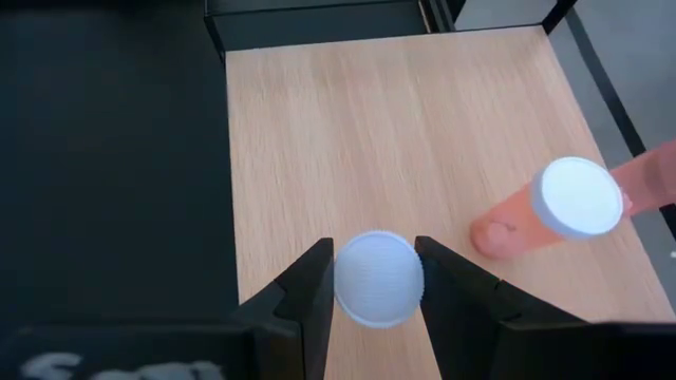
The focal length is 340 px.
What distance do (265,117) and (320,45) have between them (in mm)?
52

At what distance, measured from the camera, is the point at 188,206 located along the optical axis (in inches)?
11.90

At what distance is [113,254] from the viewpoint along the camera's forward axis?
0.936 feet

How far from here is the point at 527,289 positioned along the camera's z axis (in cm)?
15.1

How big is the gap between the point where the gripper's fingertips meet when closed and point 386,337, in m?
0.05

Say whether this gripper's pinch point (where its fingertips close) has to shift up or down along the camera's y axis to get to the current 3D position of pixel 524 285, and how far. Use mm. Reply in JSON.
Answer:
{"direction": "down", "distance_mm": 23}

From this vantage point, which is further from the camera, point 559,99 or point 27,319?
point 27,319

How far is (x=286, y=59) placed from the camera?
0.591 ft

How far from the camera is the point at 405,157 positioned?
16.7 cm

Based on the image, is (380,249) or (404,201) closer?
(380,249)

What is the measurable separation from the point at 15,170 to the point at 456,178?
0.37m

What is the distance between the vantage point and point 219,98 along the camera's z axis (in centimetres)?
33.7

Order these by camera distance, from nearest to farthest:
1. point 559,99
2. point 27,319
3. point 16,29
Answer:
point 559,99 < point 27,319 < point 16,29

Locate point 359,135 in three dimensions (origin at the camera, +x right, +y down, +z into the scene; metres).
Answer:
(0.010, -0.028, 0.169)

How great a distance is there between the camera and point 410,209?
0.522 ft

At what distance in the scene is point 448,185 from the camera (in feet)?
0.54

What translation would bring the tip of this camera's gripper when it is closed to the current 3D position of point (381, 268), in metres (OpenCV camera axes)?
(0.001, 0.003, -0.012)

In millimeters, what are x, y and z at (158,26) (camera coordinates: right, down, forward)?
(-191, -175, 358)

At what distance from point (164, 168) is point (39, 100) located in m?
0.14

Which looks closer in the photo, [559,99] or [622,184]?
[622,184]

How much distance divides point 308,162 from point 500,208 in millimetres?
86

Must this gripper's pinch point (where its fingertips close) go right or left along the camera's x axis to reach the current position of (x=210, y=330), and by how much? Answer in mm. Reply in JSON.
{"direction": "left", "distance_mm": 24}

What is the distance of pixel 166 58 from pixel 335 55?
0.814ft

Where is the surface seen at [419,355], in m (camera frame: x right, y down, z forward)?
(0.033, 0.067, 0.140)

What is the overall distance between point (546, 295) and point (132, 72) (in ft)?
1.28

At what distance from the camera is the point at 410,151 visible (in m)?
0.17

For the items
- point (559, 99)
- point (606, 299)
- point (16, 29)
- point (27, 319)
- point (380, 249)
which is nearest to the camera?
point (380, 249)
